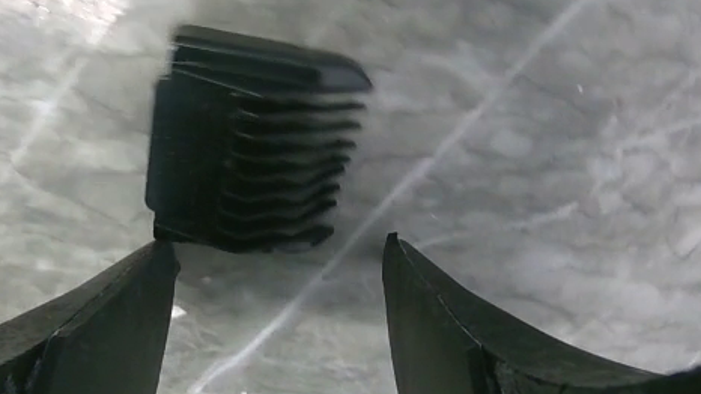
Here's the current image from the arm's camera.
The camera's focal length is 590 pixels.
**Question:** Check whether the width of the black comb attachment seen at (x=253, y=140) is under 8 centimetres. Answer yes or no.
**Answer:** Yes.

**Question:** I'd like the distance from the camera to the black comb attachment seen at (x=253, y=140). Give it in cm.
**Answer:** 12.1 centimetres.

